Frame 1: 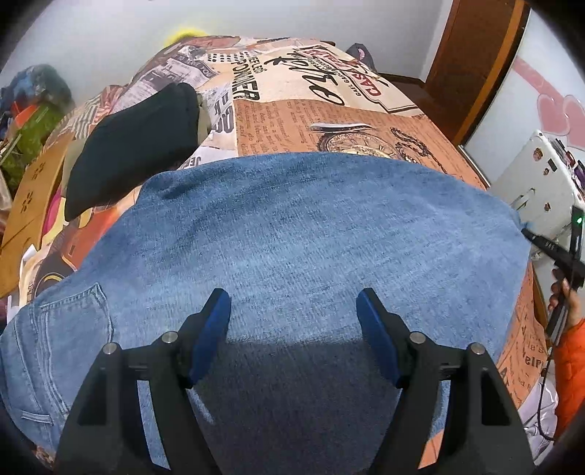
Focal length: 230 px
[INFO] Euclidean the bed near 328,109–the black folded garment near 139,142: 28.0 cm.
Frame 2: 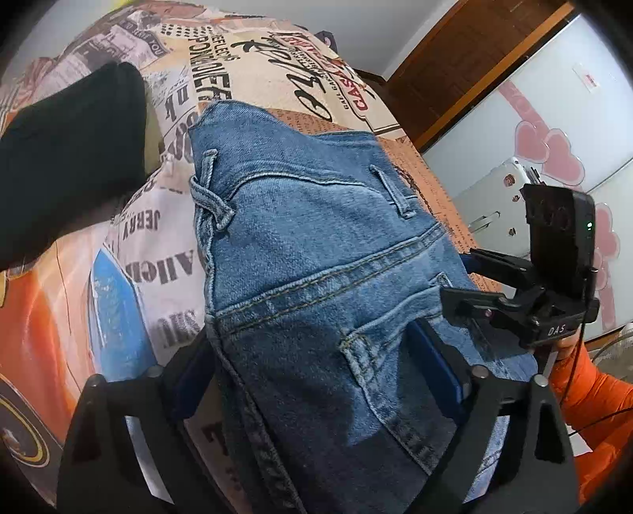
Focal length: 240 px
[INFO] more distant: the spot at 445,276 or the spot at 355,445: The spot at 445,276.
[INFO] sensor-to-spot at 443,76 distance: 132.9 cm.
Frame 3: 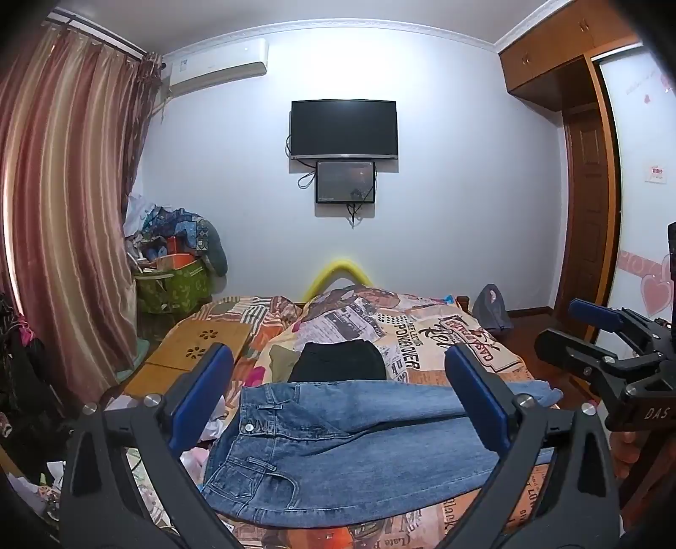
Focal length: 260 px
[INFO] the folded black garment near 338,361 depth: 65.4 cm.
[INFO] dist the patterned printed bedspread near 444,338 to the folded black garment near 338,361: 34.8 cm.
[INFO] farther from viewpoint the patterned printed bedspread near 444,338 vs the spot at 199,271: The spot at 199,271.
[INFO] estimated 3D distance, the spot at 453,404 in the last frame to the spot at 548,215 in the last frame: 227.7 cm.
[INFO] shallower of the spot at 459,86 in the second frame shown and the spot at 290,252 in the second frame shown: The spot at 290,252 in the second frame shown.
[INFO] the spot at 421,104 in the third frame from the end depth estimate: 141.0 cm.
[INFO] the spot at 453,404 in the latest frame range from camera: 43.0 cm.
